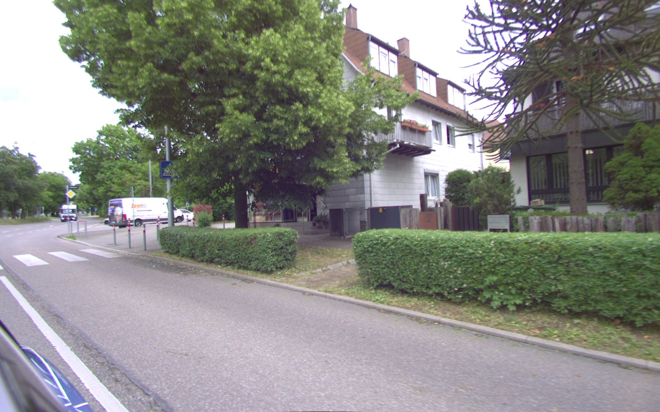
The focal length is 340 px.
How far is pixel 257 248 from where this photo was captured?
747cm

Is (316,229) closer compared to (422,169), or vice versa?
(316,229)

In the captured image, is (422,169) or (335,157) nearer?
(335,157)

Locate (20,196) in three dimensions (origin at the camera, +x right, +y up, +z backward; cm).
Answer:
(-5101, 129, -5740)

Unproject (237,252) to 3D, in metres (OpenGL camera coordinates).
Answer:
(-2.03, -1.08, -7.91)

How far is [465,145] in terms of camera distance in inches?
898

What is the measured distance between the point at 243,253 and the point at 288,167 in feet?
8.17

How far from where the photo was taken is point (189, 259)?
31.3ft

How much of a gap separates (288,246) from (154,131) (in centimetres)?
854

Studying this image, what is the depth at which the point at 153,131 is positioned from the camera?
13510 millimetres

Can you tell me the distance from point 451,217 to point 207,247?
8695mm

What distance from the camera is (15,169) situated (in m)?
51.7

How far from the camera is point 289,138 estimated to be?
26.1 feet

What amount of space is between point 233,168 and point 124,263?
4317 mm

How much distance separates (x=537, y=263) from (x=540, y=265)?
37 millimetres

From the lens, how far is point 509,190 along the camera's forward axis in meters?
9.81

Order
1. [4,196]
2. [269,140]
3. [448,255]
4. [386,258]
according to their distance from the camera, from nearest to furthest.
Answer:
[448,255] < [269,140] < [386,258] < [4,196]

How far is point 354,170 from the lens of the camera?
9.60 metres

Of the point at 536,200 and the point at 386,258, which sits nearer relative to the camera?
the point at 386,258

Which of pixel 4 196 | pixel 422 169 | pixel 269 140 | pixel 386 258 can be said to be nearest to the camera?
pixel 269 140

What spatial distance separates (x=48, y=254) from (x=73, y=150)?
165ft

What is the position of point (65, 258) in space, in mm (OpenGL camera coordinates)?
(-8452, -1704, -11187)

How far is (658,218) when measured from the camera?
25.5ft
